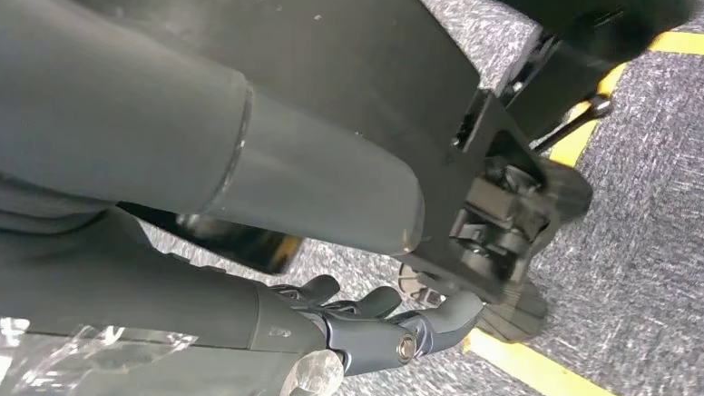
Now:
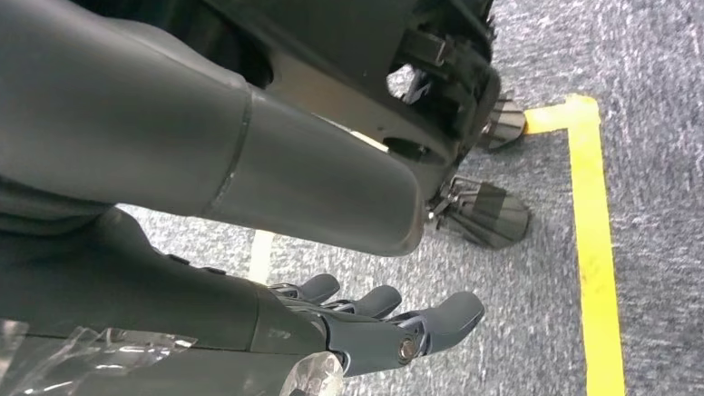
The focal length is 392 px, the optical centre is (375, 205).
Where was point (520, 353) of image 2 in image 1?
out of view
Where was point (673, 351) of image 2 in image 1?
out of view
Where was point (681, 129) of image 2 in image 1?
out of view
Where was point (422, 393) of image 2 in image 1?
out of view
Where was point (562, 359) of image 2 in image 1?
out of view
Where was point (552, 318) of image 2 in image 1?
out of view
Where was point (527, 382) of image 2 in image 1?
out of view
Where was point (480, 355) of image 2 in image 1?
out of view
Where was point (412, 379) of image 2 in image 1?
out of view
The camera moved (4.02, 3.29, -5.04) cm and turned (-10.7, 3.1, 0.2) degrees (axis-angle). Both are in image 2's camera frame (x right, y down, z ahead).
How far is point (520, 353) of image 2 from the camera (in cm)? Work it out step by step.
Same point in image 1: out of view, so can't triangulate
Depth by eye ≈ 44.3 cm
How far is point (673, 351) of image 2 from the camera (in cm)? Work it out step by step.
Same point in image 1: out of view, so can't triangulate
Depth by eye ≈ 39.1 cm
